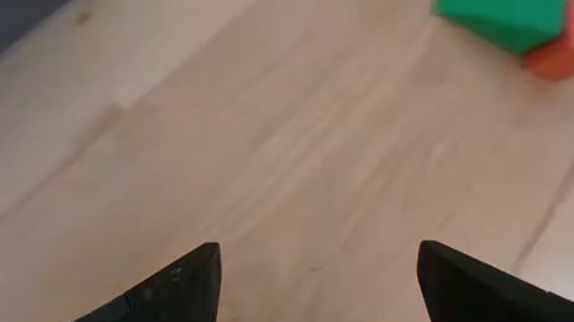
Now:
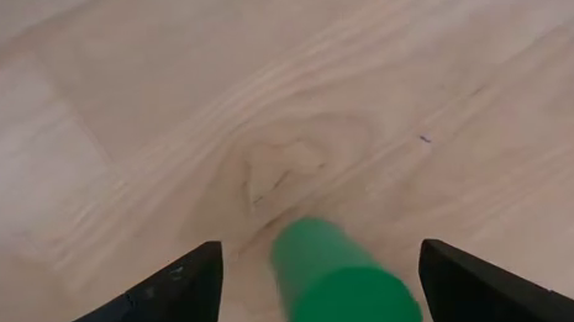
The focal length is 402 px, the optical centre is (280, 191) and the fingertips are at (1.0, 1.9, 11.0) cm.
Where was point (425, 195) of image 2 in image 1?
[325, 316]
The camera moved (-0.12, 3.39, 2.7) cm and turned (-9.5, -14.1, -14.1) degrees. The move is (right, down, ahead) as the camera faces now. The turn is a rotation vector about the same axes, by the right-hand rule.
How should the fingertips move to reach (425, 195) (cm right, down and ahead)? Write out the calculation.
In image 1: (325, 316)
Lens distortion: small
Without the rotation = (325, 316) rotated by (9.5, 14.1, 14.1) degrees = (400, 270)
Parallax in y = 270 - 195 = 75 px
Pixels from centre = 270 - 191 = 79 px
Depth = (focal length * move down - pixels from centre * move ahead) / parallax = (402 * 3.39 - 79 * 2.7) / 75 = (1362.78 - 213.3) / 75 = 1149.48 / 75 = 15.3 cm
Right of the camera = (x - centre x) * depth / focal length = (425 - 280) * 15.3 / 402 = 5.5 cm
Down from the camera = (y - centre y) * depth / focal length = (195 - 191) * 15.3 / 402 = 0.2 cm
From the fingertips = (right, down, depth) - fingertips = (5.5, 0.2, 15.3) - (1.0, 1.9, 11.0) = (4.5, -1.7, 4.3) cm
Between the fingers? no
